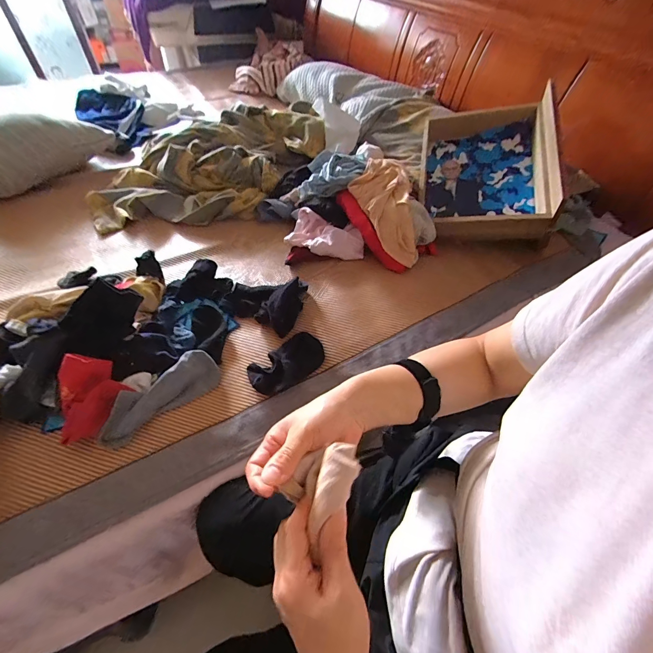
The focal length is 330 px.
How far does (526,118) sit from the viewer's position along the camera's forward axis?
0.870 metres

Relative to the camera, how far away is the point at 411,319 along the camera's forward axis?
2.248 ft

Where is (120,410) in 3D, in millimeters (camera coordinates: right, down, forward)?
(-322, 131, 518)

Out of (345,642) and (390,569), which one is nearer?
(345,642)

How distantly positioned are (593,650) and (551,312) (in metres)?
0.235

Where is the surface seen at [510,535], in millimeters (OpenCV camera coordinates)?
(144, 165, 261)

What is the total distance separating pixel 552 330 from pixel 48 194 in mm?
1220

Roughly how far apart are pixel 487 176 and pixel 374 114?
44.5 cm

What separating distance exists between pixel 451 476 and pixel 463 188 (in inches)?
32.05

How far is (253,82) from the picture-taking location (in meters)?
1.434

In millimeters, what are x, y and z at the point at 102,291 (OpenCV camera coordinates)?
(-369, -58, 547)

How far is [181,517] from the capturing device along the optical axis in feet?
1.637

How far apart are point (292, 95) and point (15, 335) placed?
1286mm

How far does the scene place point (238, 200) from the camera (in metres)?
0.848

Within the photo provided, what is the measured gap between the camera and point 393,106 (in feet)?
3.640

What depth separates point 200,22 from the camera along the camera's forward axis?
162.0cm

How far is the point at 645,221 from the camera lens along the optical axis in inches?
35.32

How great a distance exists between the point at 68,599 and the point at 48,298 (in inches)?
18.26

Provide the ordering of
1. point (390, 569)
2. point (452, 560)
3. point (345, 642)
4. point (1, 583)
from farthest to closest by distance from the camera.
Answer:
point (1, 583) > point (390, 569) > point (452, 560) > point (345, 642)

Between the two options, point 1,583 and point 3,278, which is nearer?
point 1,583

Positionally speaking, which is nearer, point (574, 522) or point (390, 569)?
point (574, 522)

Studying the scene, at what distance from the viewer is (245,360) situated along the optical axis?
1.981 ft

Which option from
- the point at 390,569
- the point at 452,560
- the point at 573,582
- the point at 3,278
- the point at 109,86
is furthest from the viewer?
the point at 109,86
